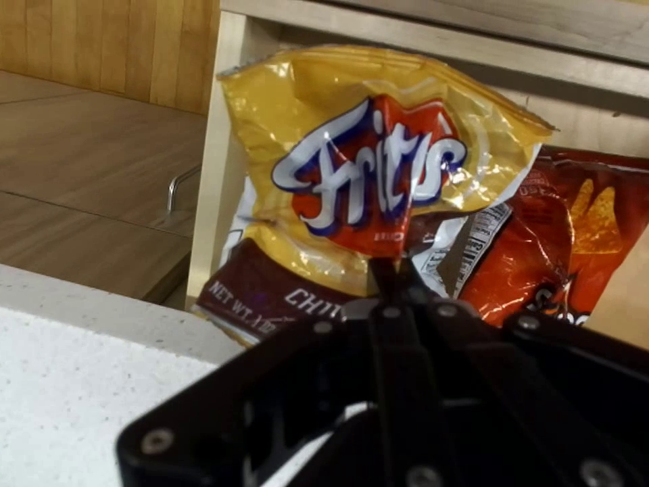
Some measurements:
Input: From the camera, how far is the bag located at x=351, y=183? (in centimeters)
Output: ~16.0 centimeters.
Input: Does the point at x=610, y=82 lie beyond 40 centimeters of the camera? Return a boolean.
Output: False
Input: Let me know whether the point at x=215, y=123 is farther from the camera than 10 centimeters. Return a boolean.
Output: True
